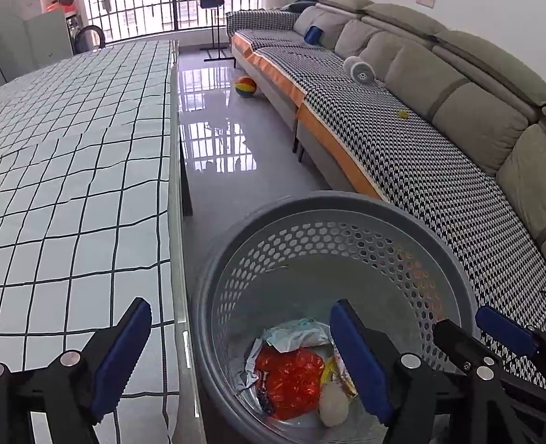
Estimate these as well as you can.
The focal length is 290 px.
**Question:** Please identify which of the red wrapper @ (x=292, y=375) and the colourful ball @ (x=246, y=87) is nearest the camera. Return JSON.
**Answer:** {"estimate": "red wrapper"}

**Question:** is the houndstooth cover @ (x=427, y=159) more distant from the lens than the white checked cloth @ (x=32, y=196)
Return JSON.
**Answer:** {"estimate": true}

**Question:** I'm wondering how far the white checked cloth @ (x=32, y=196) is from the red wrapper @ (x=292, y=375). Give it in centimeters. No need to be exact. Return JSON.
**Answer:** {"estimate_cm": 41}

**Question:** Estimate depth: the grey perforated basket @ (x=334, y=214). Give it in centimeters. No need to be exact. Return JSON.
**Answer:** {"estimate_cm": 31}

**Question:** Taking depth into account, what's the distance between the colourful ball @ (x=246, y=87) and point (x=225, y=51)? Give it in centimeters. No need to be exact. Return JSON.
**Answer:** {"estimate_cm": 159}

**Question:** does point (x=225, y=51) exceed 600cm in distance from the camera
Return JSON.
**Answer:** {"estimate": false}

